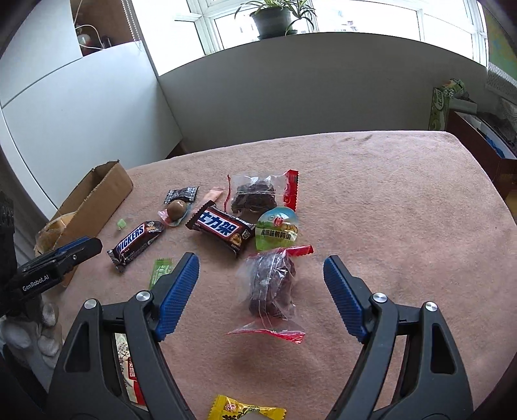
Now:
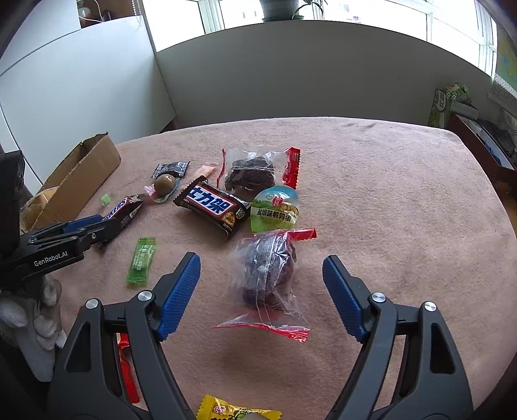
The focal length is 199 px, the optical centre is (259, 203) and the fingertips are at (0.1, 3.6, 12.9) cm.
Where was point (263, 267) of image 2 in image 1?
[265, 281]
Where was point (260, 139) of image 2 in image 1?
[262, 161]
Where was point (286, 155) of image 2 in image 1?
[285, 177]
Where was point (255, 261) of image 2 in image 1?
[258, 276]
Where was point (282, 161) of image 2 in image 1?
[282, 184]
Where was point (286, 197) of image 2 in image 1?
[286, 218]
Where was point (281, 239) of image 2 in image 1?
[280, 256]
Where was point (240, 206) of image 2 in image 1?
[246, 228]
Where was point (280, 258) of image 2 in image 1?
[279, 273]
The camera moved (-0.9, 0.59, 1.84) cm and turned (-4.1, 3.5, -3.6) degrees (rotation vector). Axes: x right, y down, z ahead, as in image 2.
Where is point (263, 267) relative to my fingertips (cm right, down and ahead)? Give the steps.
Same point in image 1: (265, 281)
Lens distortion: small
Corrected for the turn = (265, 281) rotated by (4.1, -3.5, 3.6) degrees = (248, 265)
Disparity in x = 248 - 263 = -15 px
Pixels from centre = 248 - 259 = -11 px
Depth = (focal length · move right - pixels from centre · move ahead) / disparity = (199 · (-0.9) - (-11) · 1.84) / (-15) = (-179.1 - (-20.24)) / (-15) = -158.86 / (-15) = 10.6 cm
Right of the camera = (x - centre x) · depth / focal length = (263 - 259) · 10.6 / 199 = 0.2 cm
Down from the camera = (y - centre y) · depth / focal length = (267 - 203) · 10.6 / 199 = 3.4 cm
Offset = (right, down, depth) - fingertips = (0.2, 3.4, 10.6) - (0.1, 3.6, 12.9) = (0.1, -0.2, -2.3) cm
Is that point where the fingertips would close? yes
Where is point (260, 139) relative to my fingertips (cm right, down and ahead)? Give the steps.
Same point in image 1: (262, 161)
Lens distortion: small
Corrected for the turn = (262, 161) rotated by (4.1, -3.5, 3.6) degrees = (253, 146)
Disparity in x = 253 - 260 = -7 px, too small to triangulate
Estimated depth ≈ 25.8 cm
Right of the camera ≈ 0.1 cm
Down from the camera ≈ -8.6 cm
Offset = (right, down, depth) - fingertips = (0.1, -8.6, 25.8) - (0.1, 3.6, 12.9) = (0.0, -12.2, 12.9) cm
Is that point where the fingertips would close? no
